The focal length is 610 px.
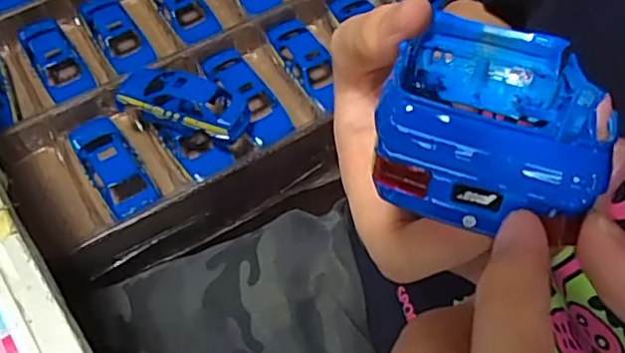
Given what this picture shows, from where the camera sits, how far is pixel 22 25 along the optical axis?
26.50 inches

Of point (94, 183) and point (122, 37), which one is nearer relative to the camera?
point (94, 183)

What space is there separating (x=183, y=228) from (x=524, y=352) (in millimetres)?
538

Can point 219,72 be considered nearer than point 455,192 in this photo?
No

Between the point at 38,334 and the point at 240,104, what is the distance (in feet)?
1.080

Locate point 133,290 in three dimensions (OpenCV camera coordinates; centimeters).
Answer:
(-15.9, 10.2, 54.8)

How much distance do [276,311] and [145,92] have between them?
0.243m

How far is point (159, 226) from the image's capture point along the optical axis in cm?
58.0

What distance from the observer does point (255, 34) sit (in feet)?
2.220

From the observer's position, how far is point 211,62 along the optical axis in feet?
2.180

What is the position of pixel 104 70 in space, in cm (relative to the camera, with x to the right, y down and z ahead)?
(-22.2, -11.3, 65.7)

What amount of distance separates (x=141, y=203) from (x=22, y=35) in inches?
10.14

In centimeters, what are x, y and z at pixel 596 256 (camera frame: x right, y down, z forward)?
(5.4, 1.5, 11.7)

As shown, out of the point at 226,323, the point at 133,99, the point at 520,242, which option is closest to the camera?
the point at 520,242

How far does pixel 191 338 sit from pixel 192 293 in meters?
0.037

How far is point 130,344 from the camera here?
1.685 ft

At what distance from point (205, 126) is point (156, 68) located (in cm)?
9.6

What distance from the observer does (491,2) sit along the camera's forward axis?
37.0 centimetres

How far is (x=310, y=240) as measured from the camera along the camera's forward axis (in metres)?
0.542

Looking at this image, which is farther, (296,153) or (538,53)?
(296,153)

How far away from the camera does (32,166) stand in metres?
0.625

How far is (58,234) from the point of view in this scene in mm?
584

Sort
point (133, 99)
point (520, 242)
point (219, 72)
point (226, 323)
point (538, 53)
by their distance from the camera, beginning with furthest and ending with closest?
1. point (219, 72)
2. point (133, 99)
3. point (226, 323)
4. point (538, 53)
5. point (520, 242)
